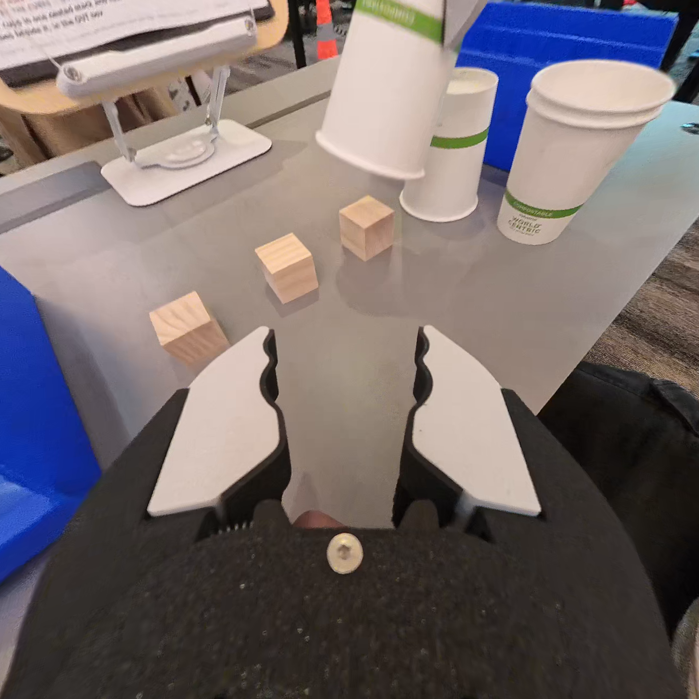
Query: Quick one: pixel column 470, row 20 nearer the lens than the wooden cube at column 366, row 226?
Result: yes
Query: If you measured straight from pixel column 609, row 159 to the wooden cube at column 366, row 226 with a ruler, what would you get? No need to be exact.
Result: 19 centimeters
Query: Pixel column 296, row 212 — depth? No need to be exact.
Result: 36 centimeters
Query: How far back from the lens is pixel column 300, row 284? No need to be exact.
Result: 27 centimeters
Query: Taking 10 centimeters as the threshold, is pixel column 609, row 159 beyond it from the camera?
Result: yes
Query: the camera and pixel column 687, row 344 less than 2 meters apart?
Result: yes
